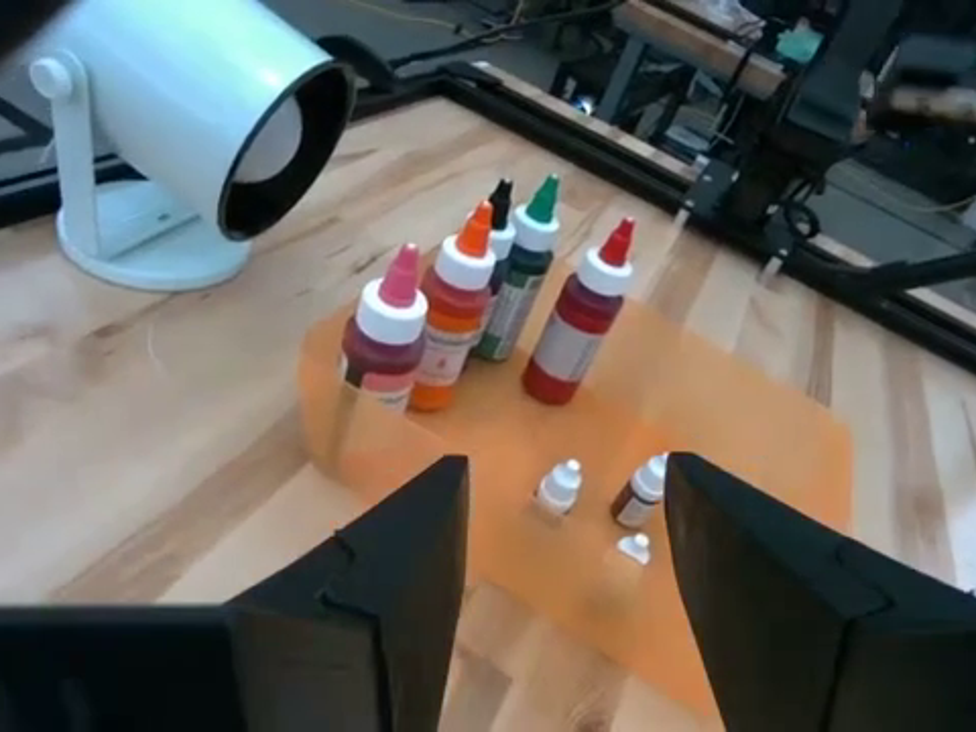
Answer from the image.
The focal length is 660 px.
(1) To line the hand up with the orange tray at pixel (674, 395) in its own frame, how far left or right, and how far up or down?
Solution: right 9.0 cm, then down 9.9 cm
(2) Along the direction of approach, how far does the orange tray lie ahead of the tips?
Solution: 28.8 cm
